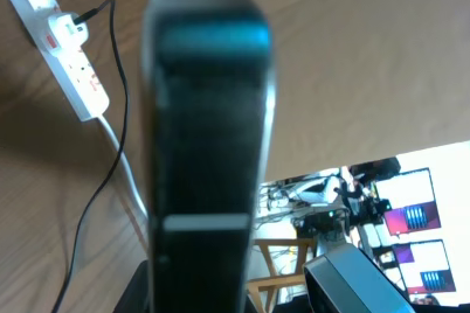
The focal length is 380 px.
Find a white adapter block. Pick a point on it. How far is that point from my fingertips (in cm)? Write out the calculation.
Where the fingertips would meet: at (191, 280), depth ≈ 9.5 cm
White adapter block: at (59, 40), depth ≈ 49.7 cm
Forward = object depth − fingertip depth = 49.7 − 9.5 = 40.2 cm
Right of the fingertips ≈ -17.8 cm
Down from the fingertips ≈ -17.3 cm
Distance = √(forward² + right² + down²) = √(40.2² + (-17.8)² + (-17.3)²) = 47.2 cm
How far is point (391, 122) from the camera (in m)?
0.840
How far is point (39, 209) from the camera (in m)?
0.471
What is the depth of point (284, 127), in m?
0.938
